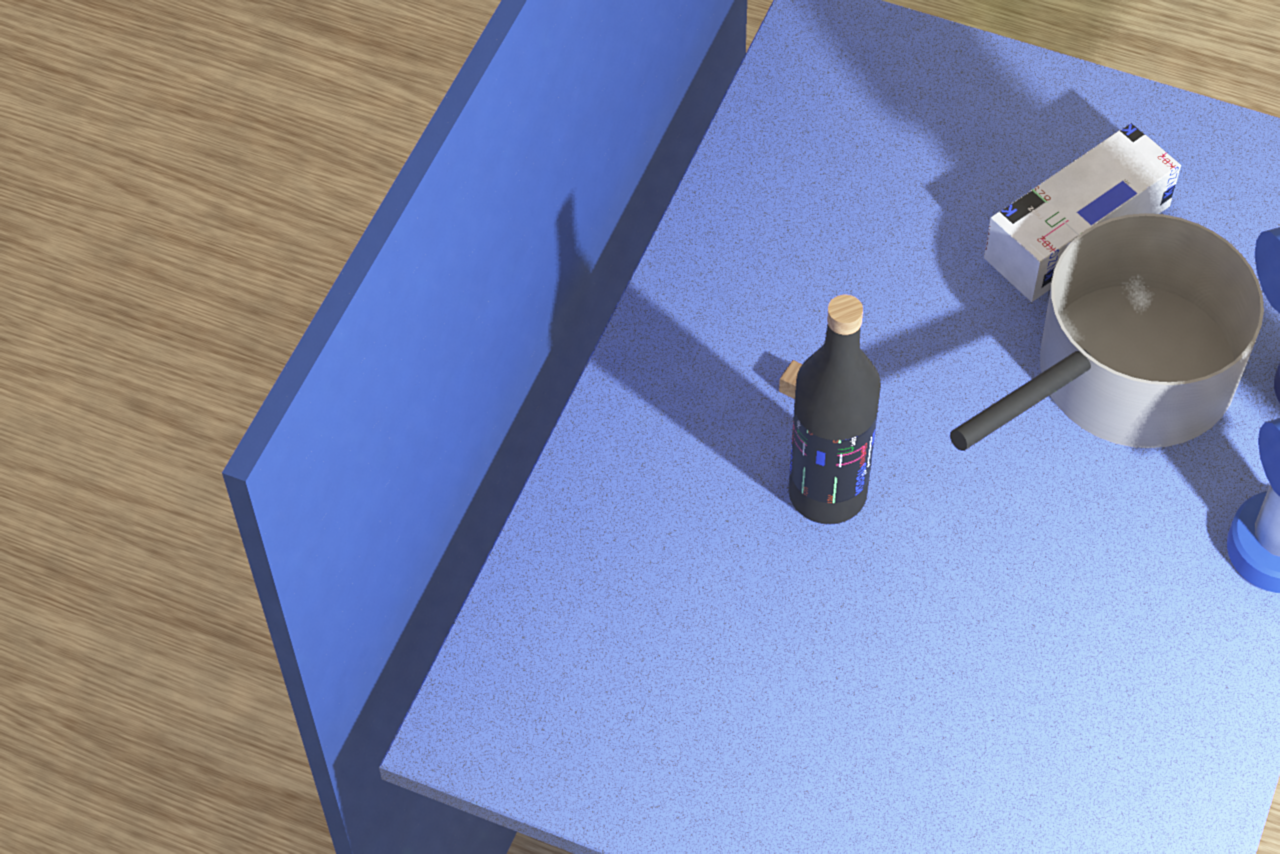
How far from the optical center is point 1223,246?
2.387m

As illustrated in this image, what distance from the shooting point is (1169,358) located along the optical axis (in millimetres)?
2443

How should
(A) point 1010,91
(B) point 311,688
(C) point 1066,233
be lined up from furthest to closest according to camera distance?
(A) point 1010,91
(C) point 1066,233
(B) point 311,688

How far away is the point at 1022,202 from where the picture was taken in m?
2.469

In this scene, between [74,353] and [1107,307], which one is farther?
[74,353]

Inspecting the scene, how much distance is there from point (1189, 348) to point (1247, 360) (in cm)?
10.8

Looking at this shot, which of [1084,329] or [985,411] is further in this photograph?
[1084,329]

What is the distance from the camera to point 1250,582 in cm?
230.6

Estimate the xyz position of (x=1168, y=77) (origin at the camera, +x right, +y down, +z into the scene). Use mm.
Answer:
(796, -527, 3729)

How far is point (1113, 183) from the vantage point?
97.63 inches

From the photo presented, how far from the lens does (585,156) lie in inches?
94.36

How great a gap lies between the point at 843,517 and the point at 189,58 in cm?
180.2

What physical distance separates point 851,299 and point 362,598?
0.503 meters

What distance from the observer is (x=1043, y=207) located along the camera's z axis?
2.465 metres

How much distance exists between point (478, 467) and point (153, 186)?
1.424 meters

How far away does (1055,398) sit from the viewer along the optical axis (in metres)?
2.416

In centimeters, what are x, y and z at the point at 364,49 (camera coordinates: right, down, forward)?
(-42.1, -57.7, 378.2)
